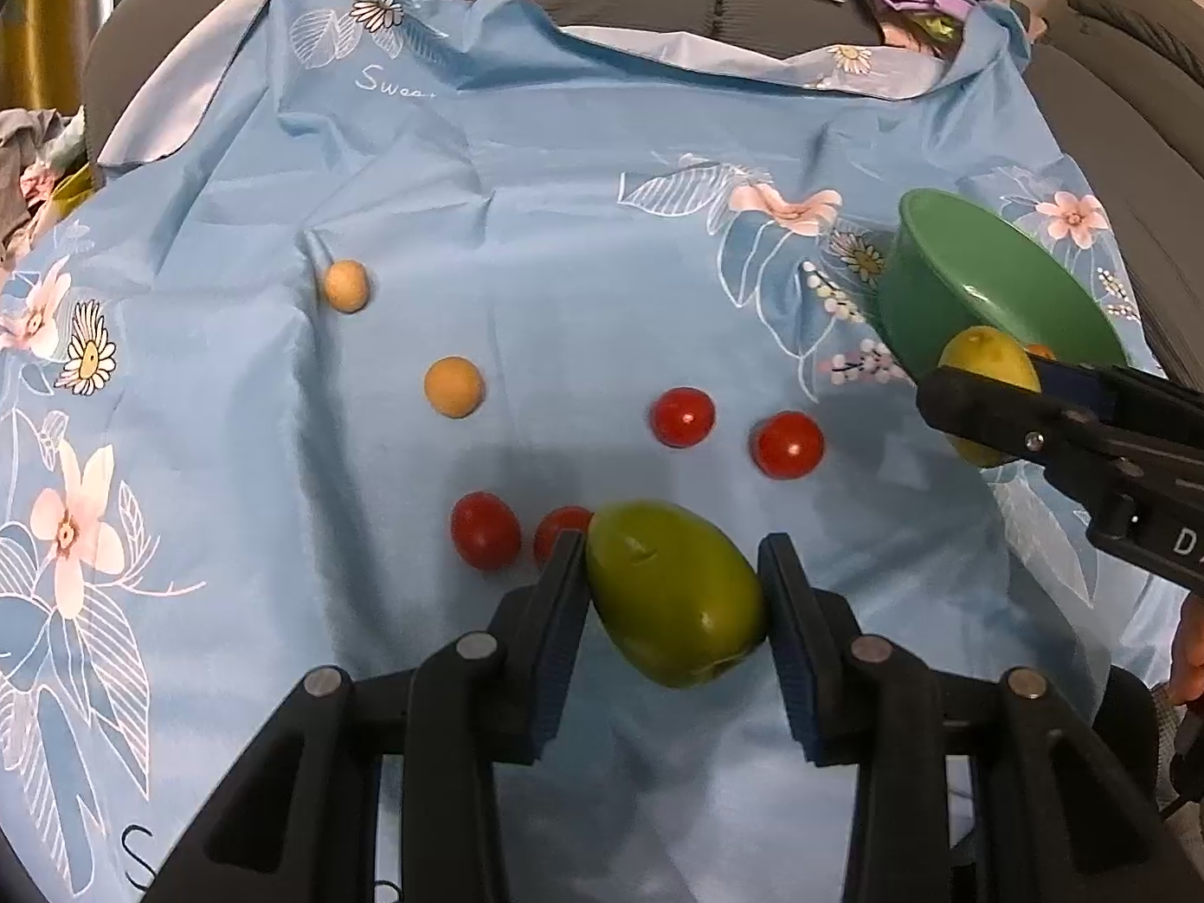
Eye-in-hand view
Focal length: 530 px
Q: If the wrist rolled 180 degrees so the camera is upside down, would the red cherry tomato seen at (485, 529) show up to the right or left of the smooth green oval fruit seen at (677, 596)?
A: right
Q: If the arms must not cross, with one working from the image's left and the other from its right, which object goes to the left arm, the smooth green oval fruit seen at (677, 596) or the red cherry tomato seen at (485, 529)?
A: the red cherry tomato
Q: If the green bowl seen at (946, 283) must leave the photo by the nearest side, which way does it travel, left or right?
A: right
